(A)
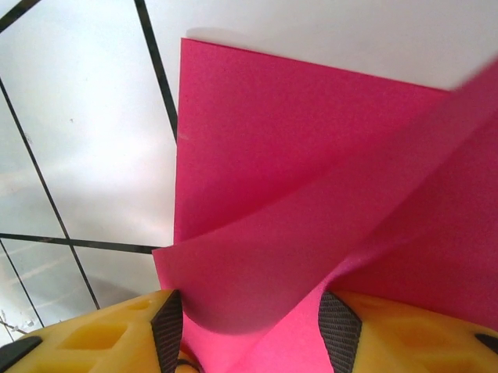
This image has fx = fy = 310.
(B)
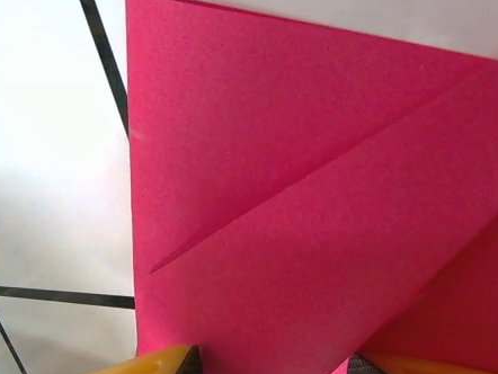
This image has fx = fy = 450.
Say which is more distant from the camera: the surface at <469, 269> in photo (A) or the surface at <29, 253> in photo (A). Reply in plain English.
The surface at <29, 253> in photo (A), I'd say.
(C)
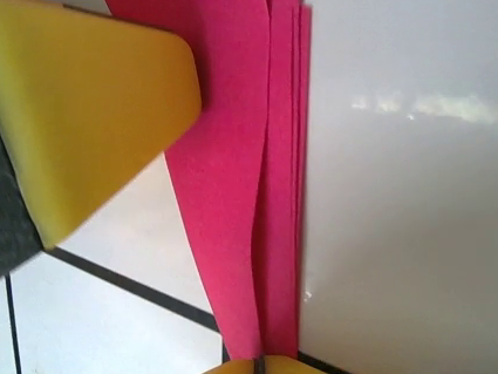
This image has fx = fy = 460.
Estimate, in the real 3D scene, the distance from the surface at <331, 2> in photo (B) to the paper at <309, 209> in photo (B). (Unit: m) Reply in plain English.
approx 0.032 meters
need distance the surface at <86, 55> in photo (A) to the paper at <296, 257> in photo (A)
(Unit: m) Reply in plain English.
~0.096 meters
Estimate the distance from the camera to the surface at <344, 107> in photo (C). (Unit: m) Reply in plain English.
Roughly 0.075 meters from the viewpoint.
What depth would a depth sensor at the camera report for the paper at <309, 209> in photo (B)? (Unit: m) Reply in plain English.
Close to 0.074 meters.
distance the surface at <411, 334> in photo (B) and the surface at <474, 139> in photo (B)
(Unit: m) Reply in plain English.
Straight line: 0.037 meters.
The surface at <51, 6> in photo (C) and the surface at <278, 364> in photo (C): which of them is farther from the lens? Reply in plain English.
Farther: the surface at <278, 364> in photo (C)
